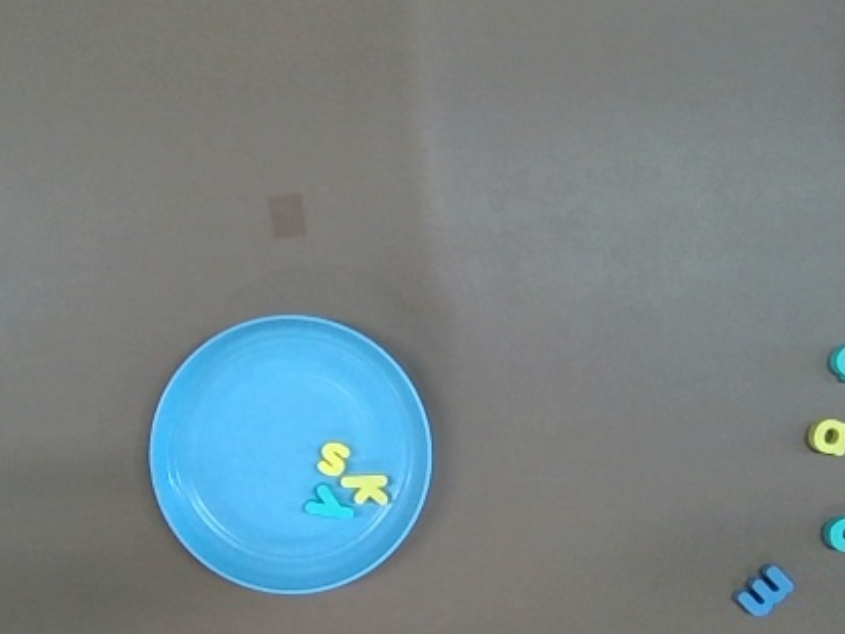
Operator: please estimate depth for the blue plate at pixel (x=286, y=516)
Reply in plain English.
Robot: 564 millimetres, roughly.
Operator: Am I right that the blue plate at pixel (x=286, y=516) is wider than 100 millimetres? Reply YES or NO.
Robot: YES
